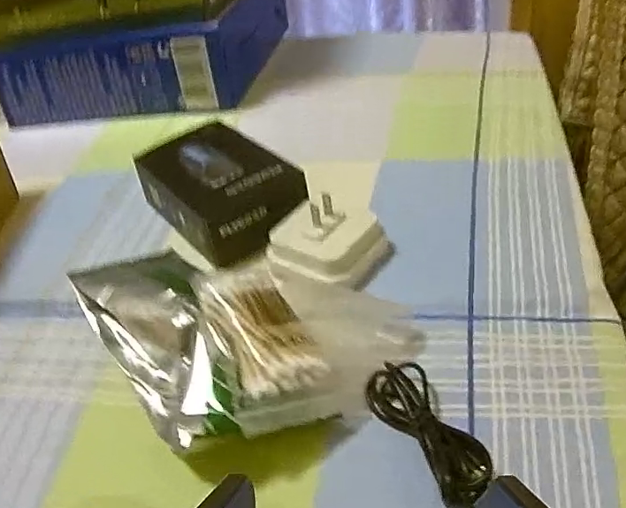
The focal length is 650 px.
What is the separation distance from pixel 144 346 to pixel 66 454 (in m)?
0.08

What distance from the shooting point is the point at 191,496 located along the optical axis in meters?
0.31

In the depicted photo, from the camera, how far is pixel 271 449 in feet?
1.08

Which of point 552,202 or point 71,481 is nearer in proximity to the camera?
point 71,481

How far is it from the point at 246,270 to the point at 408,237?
0.11 meters

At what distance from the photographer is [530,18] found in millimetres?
697

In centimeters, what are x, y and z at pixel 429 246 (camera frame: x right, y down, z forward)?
(7.7, -0.6, 43.7)

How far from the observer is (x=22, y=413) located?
371 mm

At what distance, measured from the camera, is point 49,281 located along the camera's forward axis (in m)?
0.47

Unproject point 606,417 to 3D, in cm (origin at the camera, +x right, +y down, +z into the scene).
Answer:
(15.3, 8.3, 31.3)

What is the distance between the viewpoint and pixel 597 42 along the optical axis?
2.142ft

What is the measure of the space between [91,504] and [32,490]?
0.04 meters

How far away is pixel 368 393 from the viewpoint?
34.0 cm

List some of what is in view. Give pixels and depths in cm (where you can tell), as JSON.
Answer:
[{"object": "black cable", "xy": [433, 432]}, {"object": "black box", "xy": [221, 189], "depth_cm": 44.5}, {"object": "silver foil bag", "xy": [146, 330], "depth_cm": 36.4}, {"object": "white plug adapter", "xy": [336, 249], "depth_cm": 40.4}]

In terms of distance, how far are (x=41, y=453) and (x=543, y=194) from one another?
1.248 feet

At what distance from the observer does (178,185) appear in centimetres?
45.9

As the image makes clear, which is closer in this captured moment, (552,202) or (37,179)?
(552,202)

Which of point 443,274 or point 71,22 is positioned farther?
point 71,22
